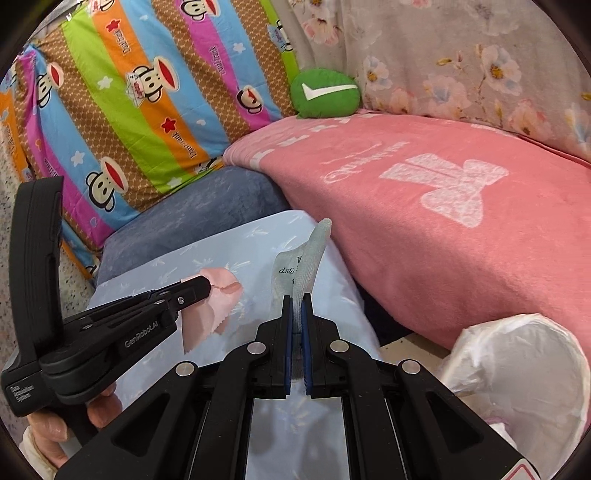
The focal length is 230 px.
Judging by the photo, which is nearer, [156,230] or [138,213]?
[156,230]

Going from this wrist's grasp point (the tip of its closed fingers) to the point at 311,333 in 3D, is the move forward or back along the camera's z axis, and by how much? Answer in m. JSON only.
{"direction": "back", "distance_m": 0.042}

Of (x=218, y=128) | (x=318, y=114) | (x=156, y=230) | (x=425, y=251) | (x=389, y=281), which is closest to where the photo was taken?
(x=425, y=251)

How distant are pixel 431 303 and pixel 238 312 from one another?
0.979 ft

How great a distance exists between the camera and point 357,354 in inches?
2.90

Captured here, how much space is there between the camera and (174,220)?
0.671 metres

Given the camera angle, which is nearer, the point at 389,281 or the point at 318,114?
the point at 389,281

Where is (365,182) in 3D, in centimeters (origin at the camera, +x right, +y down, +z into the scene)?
(12.5, -12.1, 39.6)

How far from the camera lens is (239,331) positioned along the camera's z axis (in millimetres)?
280

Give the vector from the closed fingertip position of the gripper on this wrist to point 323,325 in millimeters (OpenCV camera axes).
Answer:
(10, -3, -35)

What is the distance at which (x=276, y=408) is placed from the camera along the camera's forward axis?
193 millimetres

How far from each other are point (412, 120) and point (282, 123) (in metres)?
0.604

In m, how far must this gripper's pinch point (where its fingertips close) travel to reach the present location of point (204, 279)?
0.090

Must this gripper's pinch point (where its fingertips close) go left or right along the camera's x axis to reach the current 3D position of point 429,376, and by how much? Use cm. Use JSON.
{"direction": "right", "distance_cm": 4.3}

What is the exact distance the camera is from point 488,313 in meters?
0.225

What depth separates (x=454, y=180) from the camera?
33.7 centimetres

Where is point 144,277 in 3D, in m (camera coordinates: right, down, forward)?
(-0.354, 0.066, 0.446)

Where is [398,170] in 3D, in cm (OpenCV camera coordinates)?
(20.2, -15.7, 40.7)

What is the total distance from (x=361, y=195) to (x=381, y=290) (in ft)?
0.629

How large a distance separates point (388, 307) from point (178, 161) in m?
0.933

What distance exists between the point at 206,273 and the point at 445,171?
44.9 cm

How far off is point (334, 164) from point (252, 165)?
0.370 meters

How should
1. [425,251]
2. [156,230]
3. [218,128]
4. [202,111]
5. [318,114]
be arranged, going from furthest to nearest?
[318,114] → [218,128] → [202,111] → [156,230] → [425,251]

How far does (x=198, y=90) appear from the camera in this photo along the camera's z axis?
0.716 meters

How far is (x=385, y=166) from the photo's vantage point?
42.9 cm

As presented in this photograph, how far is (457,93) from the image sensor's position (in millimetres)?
531

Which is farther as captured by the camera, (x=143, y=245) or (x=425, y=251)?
(x=143, y=245)
